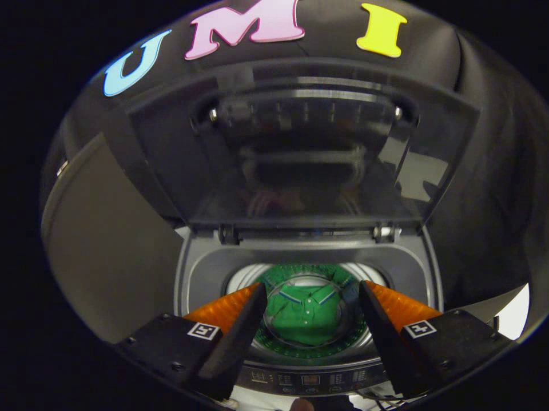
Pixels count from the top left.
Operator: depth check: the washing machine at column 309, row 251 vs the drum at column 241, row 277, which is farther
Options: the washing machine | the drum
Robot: the drum
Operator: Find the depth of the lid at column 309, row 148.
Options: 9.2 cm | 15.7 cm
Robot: 15.7 cm
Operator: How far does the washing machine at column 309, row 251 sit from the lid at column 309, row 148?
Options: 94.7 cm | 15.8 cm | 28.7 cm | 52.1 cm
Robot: 15.8 cm
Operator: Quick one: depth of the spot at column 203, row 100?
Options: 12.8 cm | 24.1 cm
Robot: 12.8 cm
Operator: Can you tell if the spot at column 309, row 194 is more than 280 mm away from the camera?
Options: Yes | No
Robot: No
